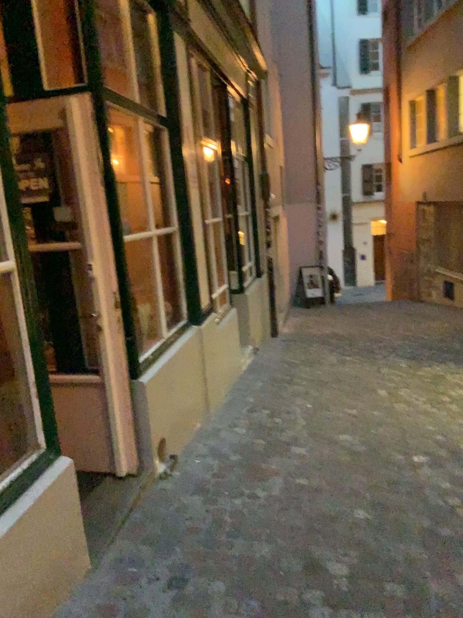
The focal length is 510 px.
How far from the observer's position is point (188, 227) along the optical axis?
3953 millimetres

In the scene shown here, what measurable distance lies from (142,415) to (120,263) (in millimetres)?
877

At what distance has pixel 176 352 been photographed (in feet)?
11.6

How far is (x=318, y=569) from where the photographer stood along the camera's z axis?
84.0 inches

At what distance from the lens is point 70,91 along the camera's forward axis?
8.20 feet

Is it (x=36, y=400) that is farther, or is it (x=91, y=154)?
(x=91, y=154)

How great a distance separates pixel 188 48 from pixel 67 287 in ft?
7.34

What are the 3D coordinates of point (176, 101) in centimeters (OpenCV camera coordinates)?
(-40, -148, 375)

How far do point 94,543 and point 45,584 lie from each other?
0.49 meters

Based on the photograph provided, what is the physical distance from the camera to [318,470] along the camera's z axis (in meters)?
3.10

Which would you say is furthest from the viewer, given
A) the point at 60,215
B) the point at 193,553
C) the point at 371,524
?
the point at 60,215

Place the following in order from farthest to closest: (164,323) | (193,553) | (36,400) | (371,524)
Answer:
(164,323), (371,524), (193,553), (36,400)

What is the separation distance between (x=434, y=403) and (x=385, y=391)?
462 millimetres

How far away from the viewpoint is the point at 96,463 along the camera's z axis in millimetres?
2953

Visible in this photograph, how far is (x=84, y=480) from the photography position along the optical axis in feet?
9.46

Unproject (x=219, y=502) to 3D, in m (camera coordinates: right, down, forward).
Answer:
(-0.06, 1.07, 2.72)

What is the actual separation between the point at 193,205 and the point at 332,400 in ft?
6.80

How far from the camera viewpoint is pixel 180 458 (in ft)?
10.8

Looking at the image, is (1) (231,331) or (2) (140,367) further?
(1) (231,331)

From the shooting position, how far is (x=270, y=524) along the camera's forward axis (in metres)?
2.50

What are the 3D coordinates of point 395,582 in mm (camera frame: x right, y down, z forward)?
(667, 1129, 2055)

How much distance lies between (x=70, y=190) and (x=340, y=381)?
10.7 ft

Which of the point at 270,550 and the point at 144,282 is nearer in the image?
the point at 270,550
